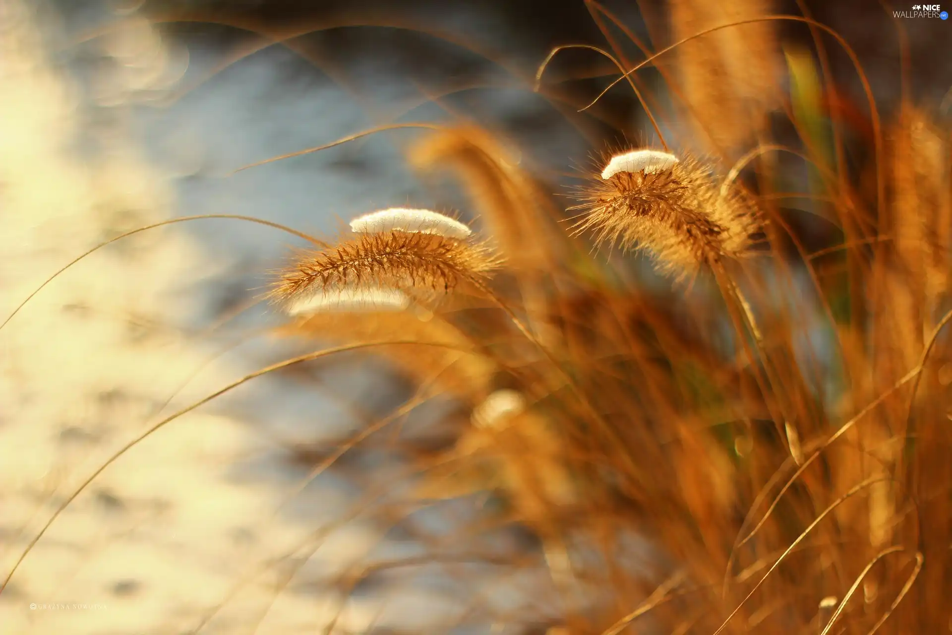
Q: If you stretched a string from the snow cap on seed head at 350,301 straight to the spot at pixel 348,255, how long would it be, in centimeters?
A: 4.6 cm
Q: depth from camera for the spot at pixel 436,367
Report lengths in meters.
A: 0.438 m
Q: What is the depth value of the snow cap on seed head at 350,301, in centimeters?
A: 36.0 cm
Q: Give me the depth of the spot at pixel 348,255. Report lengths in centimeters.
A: 31.6 cm
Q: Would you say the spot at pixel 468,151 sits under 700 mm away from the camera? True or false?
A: true
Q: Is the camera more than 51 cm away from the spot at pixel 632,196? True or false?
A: false
